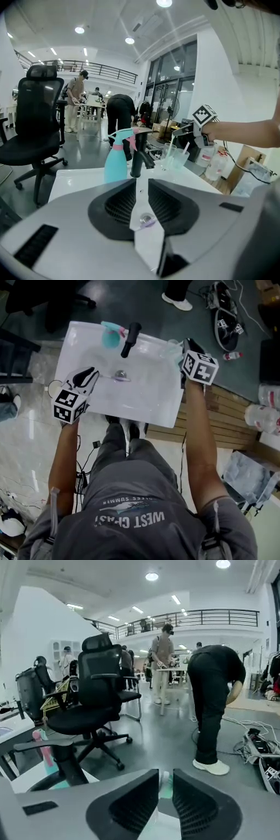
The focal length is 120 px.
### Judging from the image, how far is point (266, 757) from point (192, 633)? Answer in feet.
Approx. 18.3 ft.

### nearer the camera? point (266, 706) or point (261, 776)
Point (261, 776).

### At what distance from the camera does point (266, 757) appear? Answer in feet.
Approx. 1.7 ft.

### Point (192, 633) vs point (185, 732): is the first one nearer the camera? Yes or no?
No.

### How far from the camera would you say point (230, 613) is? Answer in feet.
Approx. 11.4 ft.

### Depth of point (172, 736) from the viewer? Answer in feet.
Approx. 4.2 ft.

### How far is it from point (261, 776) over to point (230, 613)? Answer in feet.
Approx. 19.8 ft.

